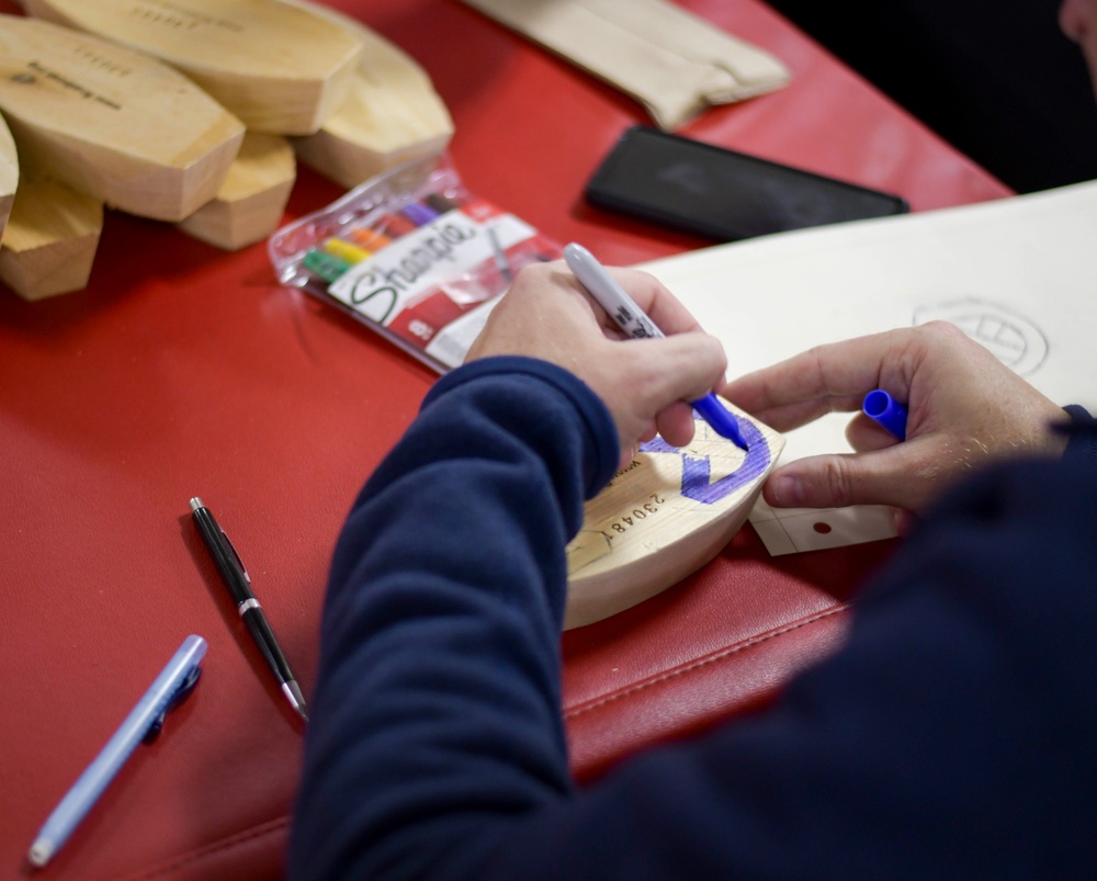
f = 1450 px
The range from the camera to the unfinished wooden block at (665, 519) is 23.8 in.
The object referred to as the black smartphone is roughly 6.8 in long.
A gripper closing on the blue pen at (122, 746) needs an opening of about 0.4 in.
The black ballpoint pen at (246, 601) lies at roughly 22.8 in from the camera.
Side to side, the width of the colored marker set in package is about 3.7 in.
The estimated distance from the unfinished wooden block at (665, 519) to the black smartphone at (722, 189) is 10.4 in.
